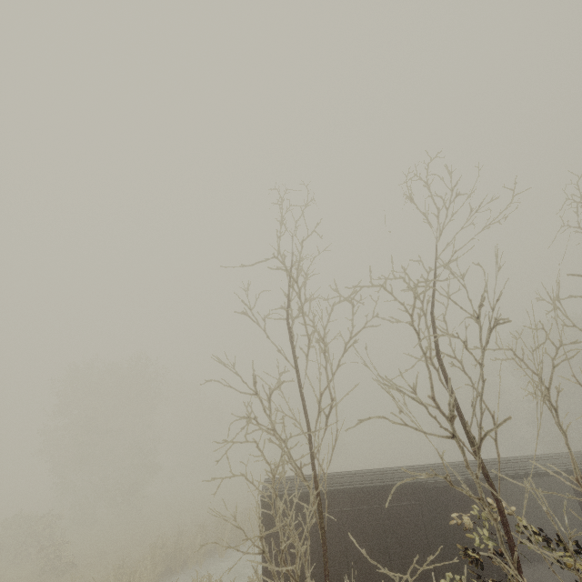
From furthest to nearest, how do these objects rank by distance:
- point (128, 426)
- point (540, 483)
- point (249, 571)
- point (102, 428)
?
point (128, 426) > point (102, 428) > point (249, 571) > point (540, 483)

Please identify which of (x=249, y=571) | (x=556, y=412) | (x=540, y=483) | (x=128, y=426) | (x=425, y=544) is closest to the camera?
(x=556, y=412)

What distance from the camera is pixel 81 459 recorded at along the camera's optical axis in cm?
2883

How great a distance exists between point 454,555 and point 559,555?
24.1 feet

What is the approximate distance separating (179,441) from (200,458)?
225 inches

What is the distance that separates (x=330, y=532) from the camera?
9.38 metres

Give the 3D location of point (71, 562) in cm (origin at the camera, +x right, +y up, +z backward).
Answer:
(-1412, -1745, -1870)

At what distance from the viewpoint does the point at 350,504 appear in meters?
9.72

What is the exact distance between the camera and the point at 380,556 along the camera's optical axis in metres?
9.14

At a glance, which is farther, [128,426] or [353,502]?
[128,426]

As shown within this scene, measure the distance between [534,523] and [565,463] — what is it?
384cm

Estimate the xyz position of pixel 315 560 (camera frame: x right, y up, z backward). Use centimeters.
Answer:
(75, -840, -907)

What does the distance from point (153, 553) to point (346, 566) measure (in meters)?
14.6

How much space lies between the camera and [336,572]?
8953 millimetres

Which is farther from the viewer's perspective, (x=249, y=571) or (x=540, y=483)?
(x=249, y=571)

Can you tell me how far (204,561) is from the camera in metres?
19.8

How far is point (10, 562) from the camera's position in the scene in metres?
22.0

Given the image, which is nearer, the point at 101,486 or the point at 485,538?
the point at 485,538
